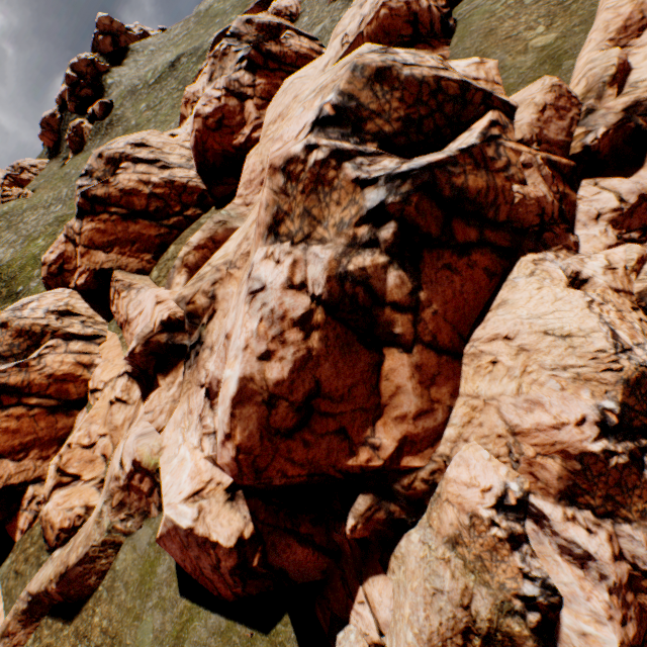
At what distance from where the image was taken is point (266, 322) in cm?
872

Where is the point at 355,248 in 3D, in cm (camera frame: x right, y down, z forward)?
(87, -206, 887)

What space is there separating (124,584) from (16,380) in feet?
50.0

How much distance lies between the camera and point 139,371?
1869 cm

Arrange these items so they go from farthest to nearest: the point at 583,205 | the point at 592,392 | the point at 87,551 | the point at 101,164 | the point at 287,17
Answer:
the point at 287,17 > the point at 101,164 > the point at 87,551 > the point at 583,205 > the point at 592,392

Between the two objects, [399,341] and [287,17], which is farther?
[287,17]

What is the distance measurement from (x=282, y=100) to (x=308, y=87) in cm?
1186

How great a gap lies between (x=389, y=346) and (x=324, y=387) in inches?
81.3

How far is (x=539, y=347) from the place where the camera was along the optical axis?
22.6 ft

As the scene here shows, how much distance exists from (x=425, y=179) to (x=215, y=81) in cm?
2710

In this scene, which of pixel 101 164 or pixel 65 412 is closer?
pixel 65 412

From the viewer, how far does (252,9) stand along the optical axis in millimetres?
39156

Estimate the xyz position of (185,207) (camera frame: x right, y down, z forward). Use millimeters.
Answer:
(-11137, -9342, 26109)

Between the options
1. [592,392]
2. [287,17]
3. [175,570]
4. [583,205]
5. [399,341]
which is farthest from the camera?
[287,17]

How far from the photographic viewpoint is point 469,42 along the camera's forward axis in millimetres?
17578

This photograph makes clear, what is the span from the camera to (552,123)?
33.6 feet

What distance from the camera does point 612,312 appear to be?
706 cm

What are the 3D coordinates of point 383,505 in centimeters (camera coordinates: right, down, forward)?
(159, 481, 853)

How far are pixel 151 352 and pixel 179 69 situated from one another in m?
54.3

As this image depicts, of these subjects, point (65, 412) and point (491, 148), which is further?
point (65, 412)

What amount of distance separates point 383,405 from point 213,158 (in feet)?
82.0

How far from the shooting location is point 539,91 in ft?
34.6

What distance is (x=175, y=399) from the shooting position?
16328 mm
